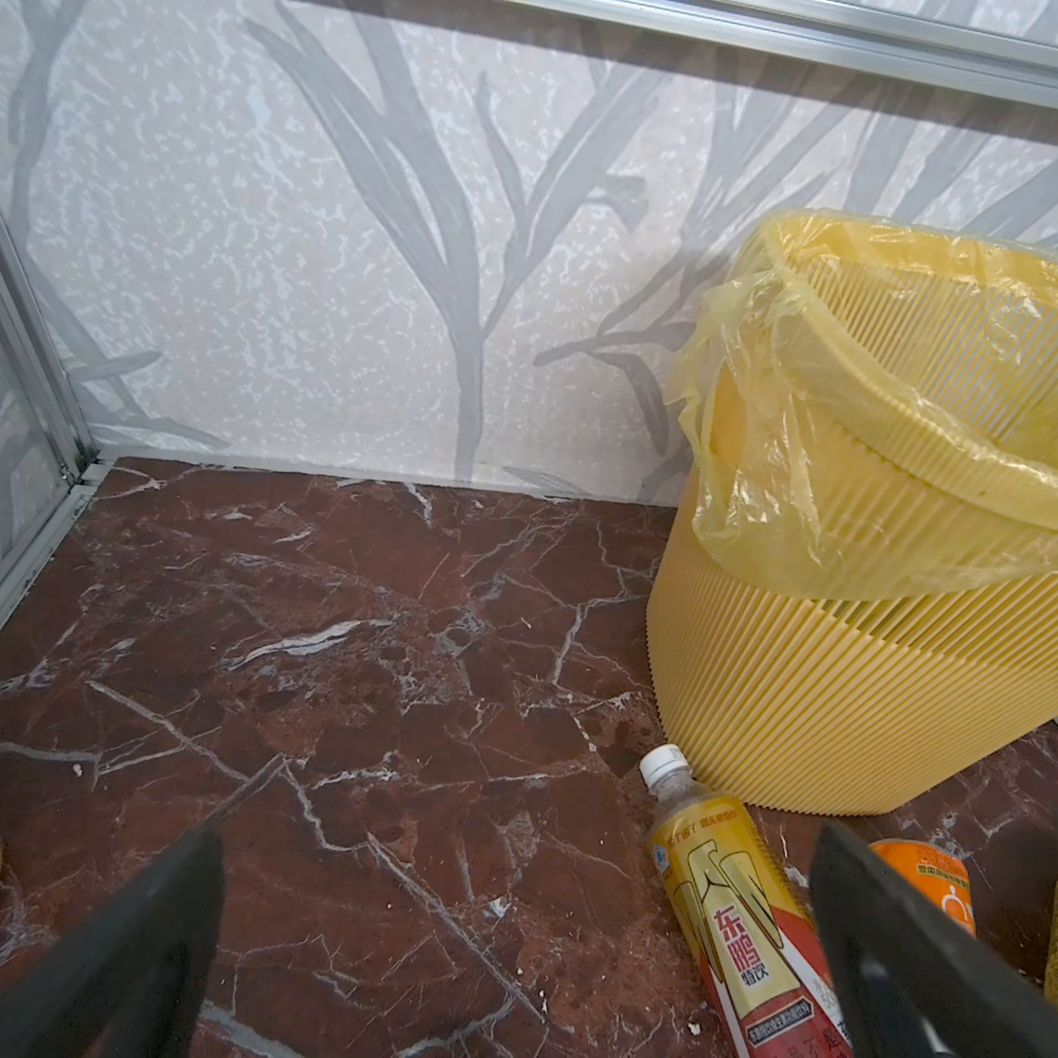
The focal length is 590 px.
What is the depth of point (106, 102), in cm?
41.9
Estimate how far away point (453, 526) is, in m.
0.573
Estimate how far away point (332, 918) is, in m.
0.345
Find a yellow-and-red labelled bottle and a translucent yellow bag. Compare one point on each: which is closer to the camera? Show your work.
Yellow-and-red labelled bottle: at (750, 935), depth ≈ 31.1 cm
Translucent yellow bag: at (1003, 479), depth ≈ 20.8 cm
Compare the depths: 20.8 < 31.1
Answer: translucent yellow bag
